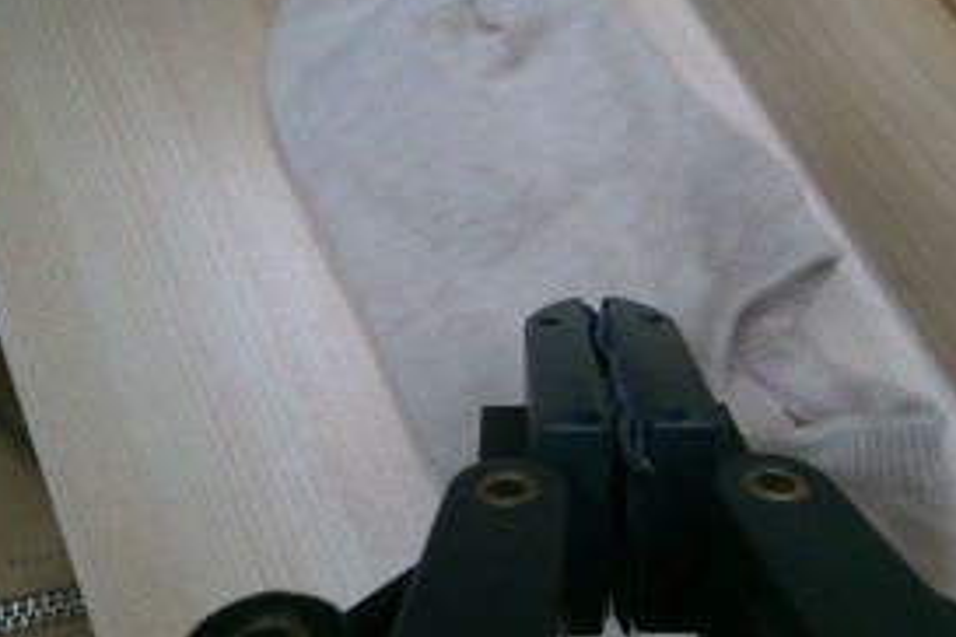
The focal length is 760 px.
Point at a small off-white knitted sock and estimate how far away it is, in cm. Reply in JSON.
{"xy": [520, 173], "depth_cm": 15.9}
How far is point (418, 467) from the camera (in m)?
0.15
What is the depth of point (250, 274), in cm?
16.2
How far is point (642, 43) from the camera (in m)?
0.16
